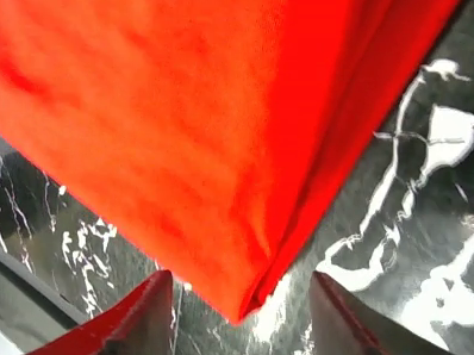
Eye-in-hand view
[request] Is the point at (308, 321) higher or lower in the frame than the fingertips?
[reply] lower
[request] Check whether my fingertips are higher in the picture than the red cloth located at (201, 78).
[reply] no
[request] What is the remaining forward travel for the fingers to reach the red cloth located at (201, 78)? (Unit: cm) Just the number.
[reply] 5.0
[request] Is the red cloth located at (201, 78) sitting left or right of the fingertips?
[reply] left
